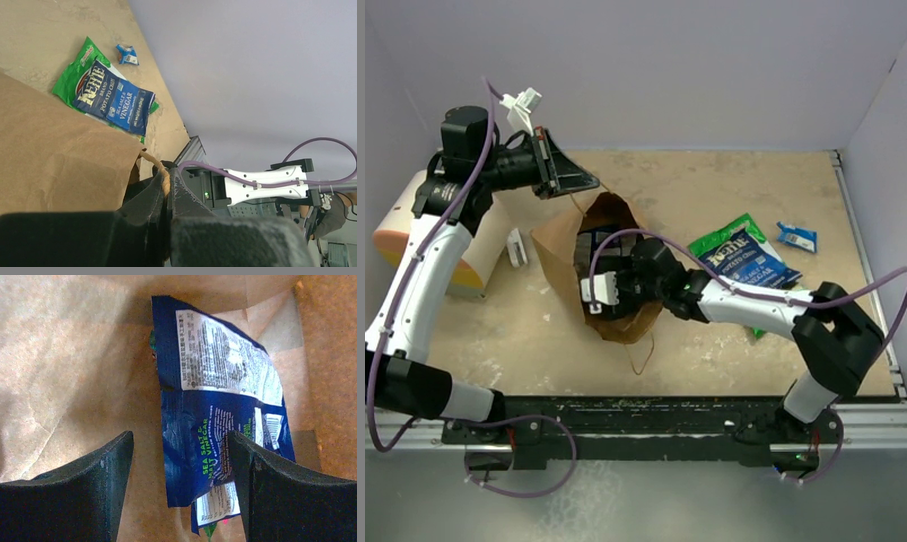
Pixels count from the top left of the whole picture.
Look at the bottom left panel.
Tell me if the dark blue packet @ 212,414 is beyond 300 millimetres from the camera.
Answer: nope
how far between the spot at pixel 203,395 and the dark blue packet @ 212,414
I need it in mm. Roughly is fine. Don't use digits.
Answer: fifteen millimetres
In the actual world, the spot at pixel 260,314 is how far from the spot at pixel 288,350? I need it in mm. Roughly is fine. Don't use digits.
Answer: fifty-eight millimetres
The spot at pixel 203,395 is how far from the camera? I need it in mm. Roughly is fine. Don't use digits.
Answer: one hundred forty-one millimetres
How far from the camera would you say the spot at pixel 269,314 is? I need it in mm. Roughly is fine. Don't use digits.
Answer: two hundred seventy-five millimetres
